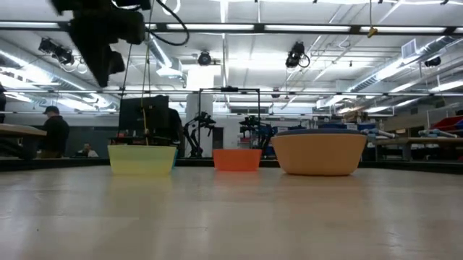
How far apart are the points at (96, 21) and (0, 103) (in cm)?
23.5
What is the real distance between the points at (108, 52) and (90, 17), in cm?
7.7
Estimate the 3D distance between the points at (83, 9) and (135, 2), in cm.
12.4
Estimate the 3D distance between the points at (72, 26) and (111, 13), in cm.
7.1
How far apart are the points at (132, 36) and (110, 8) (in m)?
0.05
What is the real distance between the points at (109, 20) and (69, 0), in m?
0.07
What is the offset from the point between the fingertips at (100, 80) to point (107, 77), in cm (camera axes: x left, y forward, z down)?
0.0, 1.9, -0.9
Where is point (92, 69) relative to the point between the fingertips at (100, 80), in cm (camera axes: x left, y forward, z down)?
0.2, -1.8, -1.3
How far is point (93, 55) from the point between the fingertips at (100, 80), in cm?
3.8
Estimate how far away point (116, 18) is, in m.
0.39
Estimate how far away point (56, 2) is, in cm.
32.1
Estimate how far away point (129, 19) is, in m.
0.40
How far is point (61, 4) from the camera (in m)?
0.34
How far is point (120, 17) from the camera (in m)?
0.40
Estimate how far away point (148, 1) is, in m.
0.45
